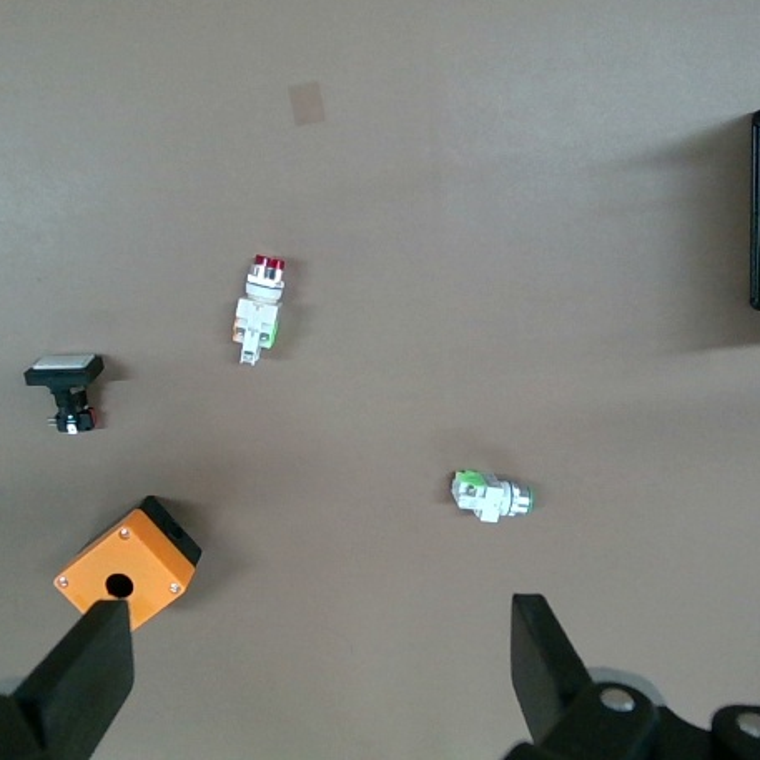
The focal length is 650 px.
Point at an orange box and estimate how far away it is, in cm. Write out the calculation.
Location: (140, 561)
Endpoints: (100, 536), (163, 607)
Span in the image = sqrt((163 - 100)**2 + (607 - 536)**2) = 95 px
Real span ~ 7.3 cm
Depth = focal length * real span / span in the image = 650 * 7.3 / 95 = 49.9 cm
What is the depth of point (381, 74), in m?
0.487
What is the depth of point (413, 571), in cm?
57.3
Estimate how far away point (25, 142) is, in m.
0.488
